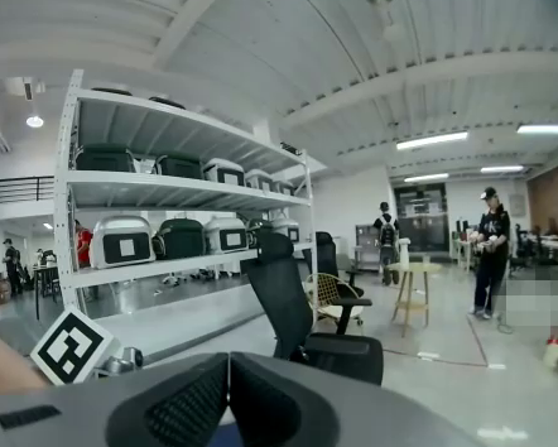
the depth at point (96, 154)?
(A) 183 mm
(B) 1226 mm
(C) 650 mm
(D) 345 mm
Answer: (C) 650 mm
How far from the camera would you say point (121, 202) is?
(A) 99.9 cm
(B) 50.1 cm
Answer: (A) 99.9 cm
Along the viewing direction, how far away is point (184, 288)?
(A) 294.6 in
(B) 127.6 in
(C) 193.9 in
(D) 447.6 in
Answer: (B) 127.6 in
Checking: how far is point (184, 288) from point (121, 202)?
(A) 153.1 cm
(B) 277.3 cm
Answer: (B) 277.3 cm
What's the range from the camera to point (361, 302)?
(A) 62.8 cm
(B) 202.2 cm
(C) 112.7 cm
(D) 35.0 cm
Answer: (C) 112.7 cm
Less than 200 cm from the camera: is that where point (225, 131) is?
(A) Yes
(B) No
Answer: (A) Yes
